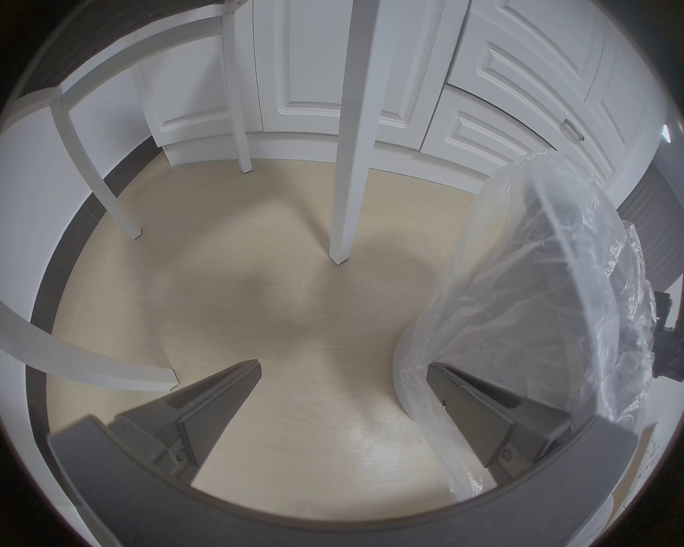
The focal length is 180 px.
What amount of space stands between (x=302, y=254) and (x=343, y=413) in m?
0.250

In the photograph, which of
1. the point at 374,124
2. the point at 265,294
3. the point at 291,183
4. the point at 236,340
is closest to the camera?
the point at 374,124

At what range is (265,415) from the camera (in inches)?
7.48

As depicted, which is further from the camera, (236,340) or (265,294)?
(265,294)

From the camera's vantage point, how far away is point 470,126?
31.0 centimetres

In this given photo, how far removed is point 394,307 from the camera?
28.2 centimetres

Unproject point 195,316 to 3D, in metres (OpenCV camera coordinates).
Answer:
(-0.230, 0.066, 0.239)

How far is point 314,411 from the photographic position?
0.658ft

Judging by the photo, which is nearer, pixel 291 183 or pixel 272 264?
pixel 272 264

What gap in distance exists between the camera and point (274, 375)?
0.712 feet

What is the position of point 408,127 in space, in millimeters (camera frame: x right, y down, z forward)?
(156, -347, 350)

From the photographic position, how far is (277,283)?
28.1 cm

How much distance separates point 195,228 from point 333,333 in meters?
0.354

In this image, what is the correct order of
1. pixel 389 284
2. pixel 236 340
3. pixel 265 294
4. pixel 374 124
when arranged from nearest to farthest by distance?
pixel 374 124
pixel 236 340
pixel 265 294
pixel 389 284

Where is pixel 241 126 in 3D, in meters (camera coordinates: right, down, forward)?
(-0.228, -0.335, 0.316)

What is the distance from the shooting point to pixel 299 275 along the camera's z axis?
0.292 meters

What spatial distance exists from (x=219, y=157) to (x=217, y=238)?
342mm

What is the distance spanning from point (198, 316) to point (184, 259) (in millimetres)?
129

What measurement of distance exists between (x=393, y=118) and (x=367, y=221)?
26.1 cm

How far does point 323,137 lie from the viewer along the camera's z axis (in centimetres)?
40.1

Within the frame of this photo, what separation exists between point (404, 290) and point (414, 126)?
15.06 inches

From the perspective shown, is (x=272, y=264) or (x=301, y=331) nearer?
(x=301, y=331)

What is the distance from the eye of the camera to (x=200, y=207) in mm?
350
